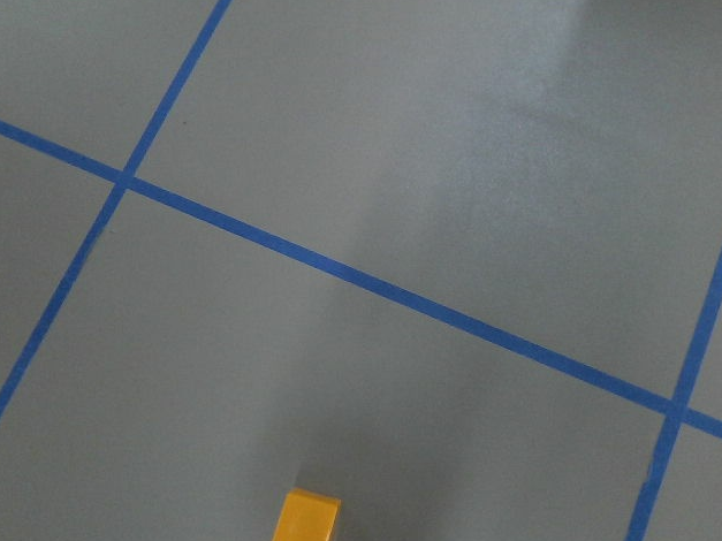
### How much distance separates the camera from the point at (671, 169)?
13.9 in.

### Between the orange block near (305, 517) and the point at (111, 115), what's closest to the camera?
The orange block near (305, 517).

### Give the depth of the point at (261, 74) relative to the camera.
15.5 in.

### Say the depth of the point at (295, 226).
14.5 in.

